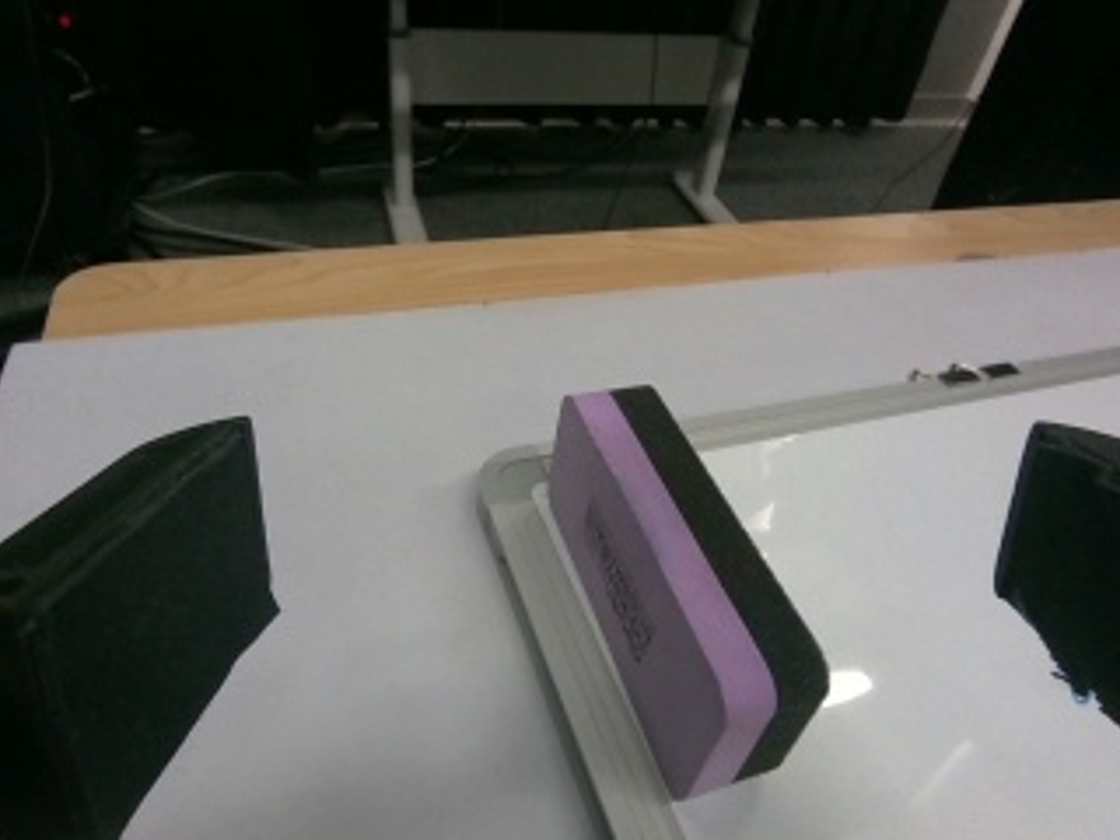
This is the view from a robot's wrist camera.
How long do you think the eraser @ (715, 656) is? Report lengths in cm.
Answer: 10.9
